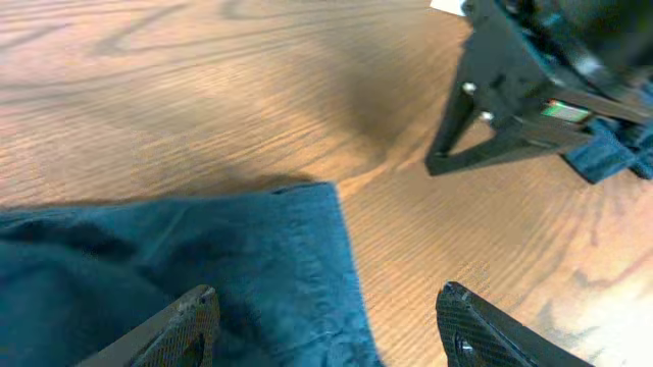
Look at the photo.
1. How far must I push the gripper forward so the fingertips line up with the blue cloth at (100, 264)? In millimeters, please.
92 millimeters.
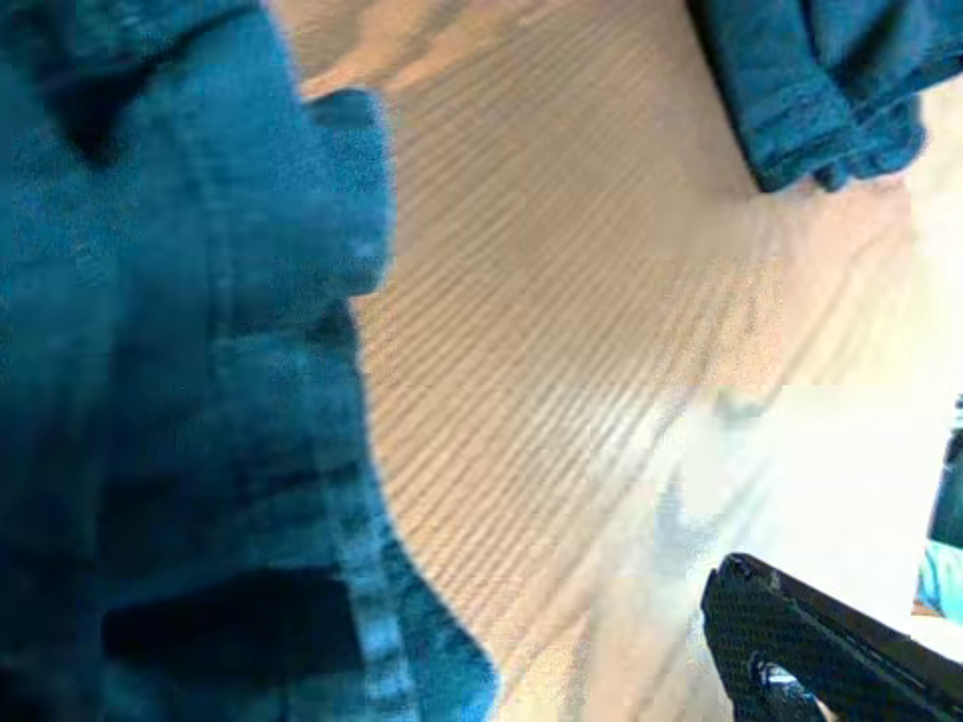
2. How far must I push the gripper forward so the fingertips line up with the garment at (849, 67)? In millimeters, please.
321 millimeters.
